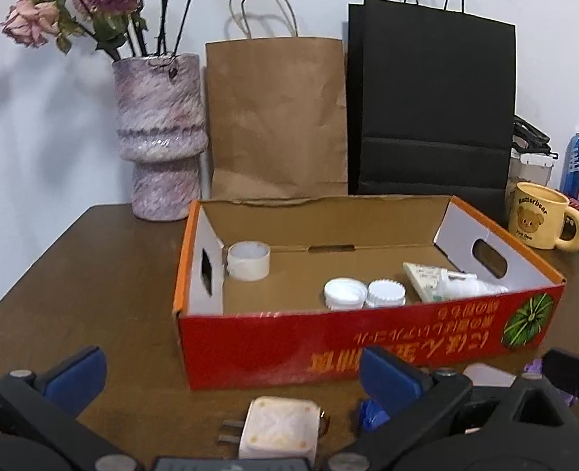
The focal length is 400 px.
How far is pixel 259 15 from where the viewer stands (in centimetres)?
56.1

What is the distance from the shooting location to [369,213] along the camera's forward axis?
0.48m

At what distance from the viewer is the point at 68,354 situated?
11.51 inches

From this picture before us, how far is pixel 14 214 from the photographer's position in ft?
2.15

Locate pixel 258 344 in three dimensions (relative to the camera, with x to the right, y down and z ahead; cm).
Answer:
(-2.0, 7.2, 25.7)

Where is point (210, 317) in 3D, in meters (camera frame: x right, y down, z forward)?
(-0.049, 0.051, 0.241)

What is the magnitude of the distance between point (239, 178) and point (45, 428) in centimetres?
55.6

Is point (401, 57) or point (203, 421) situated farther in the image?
point (401, 57)

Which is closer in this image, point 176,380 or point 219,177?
point 176,380

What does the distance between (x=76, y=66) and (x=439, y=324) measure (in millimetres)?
652

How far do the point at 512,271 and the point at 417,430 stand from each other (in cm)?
36.0

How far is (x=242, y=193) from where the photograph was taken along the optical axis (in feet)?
1.96

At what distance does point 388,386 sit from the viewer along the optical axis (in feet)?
0.39

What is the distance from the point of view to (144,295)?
0.39 meters

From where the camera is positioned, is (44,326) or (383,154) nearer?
(44,326)

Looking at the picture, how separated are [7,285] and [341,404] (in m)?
0.81

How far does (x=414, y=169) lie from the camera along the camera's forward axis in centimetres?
55.9

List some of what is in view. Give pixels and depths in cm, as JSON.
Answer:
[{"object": "tape roll", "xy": [249, 259], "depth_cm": 42.8}, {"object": "brown table", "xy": [108, 279], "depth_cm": 41.1}, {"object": "white tube", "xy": [467, 282], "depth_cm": 33.8}, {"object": "yellow mug", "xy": [540, 223], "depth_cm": 51.7}]
